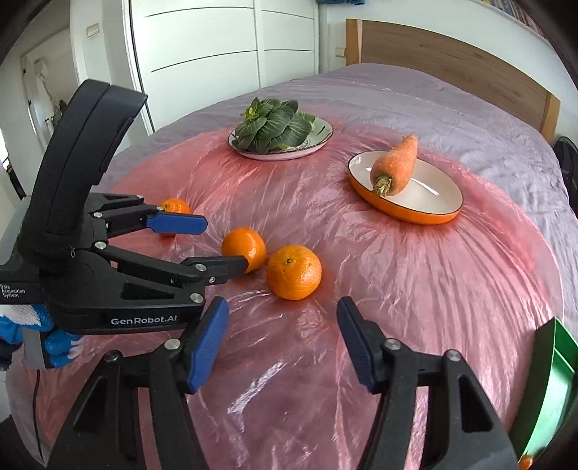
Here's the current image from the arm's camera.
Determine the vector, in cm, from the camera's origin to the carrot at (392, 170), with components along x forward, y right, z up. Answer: 22.7, 12.8, 8.4
